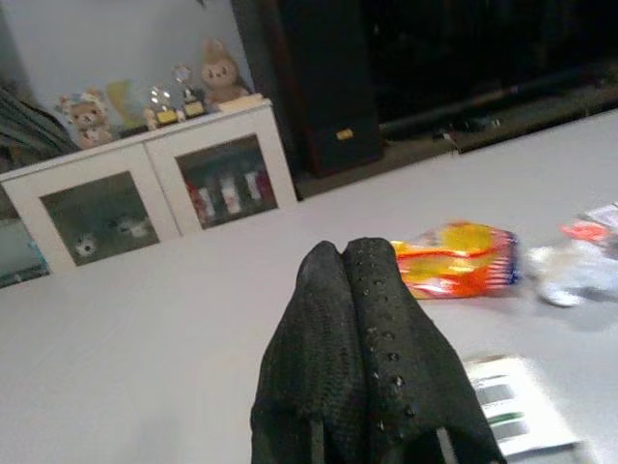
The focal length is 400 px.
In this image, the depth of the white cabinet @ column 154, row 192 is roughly 43.3 inches.
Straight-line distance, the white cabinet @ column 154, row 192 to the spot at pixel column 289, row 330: 44.2 inches.
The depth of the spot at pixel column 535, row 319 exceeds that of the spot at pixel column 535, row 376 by 1.9 inches.
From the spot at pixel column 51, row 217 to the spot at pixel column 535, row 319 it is 46.0 inches.
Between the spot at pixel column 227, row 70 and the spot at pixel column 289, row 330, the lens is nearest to the spot at pixel column 289, row 330.
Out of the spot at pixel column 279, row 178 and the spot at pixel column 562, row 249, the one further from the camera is the spot at pixel column 279, row 178.
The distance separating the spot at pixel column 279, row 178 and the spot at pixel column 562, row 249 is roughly 36.2 inches.
